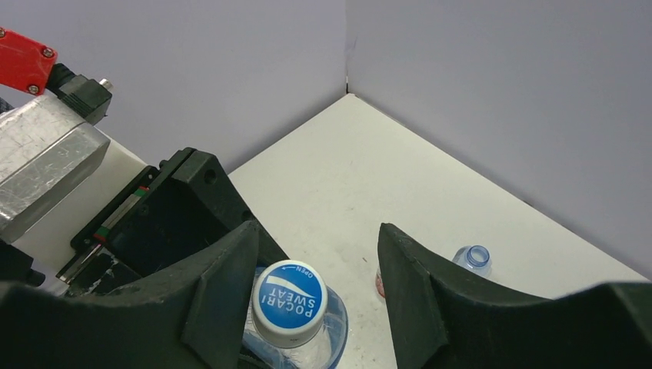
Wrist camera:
<question>Is the blue label too wide for the fingers, given they open to 1 cm? Answer in JSON.</question>
<answer>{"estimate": true}</answer>
<question>Hey, how would you shift the blue bottle at (297, 320) so it ends up where the blue label at (291, 288) is? Use the camera's left/right, up/down and forward/back. Measure in cm. Use signs: + is left and up and forward. Answer in JSON.</question>
<answer>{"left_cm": 0.3, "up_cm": 1.0, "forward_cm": 0.6}</answer>
